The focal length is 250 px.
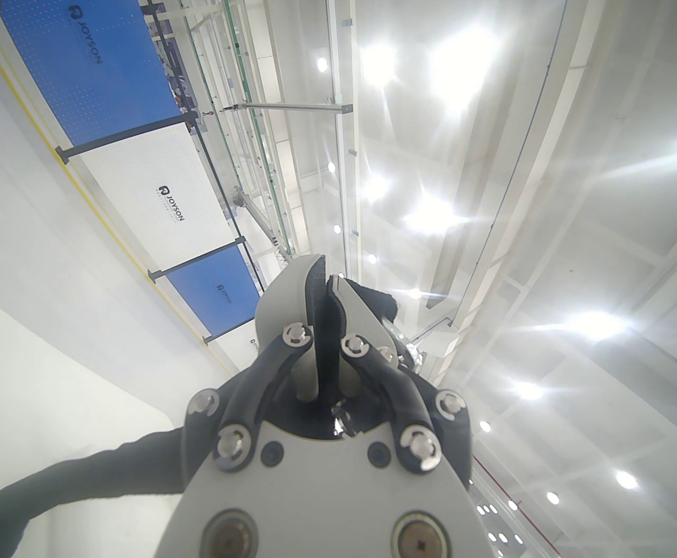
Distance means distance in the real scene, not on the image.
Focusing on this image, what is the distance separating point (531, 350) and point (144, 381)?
5407mm

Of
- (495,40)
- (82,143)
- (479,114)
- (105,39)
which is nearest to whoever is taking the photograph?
(105,39)

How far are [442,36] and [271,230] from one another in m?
5.560

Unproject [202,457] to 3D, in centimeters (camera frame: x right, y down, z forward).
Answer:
(-3.3, 4.6, 6.2)

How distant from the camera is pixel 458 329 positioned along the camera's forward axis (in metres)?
4.797

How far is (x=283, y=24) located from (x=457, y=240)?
4.725 m

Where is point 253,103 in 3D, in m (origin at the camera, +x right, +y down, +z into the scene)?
(-1.608, -3.685, 5.183)

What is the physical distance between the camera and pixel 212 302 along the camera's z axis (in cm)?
365.6

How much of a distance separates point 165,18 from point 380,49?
4.260m

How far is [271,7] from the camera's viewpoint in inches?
152.08

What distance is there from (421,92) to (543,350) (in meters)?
4.397

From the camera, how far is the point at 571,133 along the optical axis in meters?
2.627

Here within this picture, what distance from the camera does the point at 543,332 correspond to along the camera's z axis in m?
3.843

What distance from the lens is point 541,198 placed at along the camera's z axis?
3.167 metres

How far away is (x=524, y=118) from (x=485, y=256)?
1.817 m

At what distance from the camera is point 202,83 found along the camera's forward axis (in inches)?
212.69

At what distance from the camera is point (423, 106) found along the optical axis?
344.5cm

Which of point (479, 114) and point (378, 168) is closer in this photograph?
point (479, 114)

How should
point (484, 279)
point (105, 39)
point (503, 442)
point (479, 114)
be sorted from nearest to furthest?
1. point (105, 39)
2. point (479, 114)
3. point (484, 279)
4. point (503, 442)

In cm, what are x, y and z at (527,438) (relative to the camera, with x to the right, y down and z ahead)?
(407.5, 329.6, 490.4)

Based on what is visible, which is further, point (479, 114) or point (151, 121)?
point (479, 114)

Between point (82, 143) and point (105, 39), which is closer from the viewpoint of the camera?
point (105, 39)

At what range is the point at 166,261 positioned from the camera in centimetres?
311.6
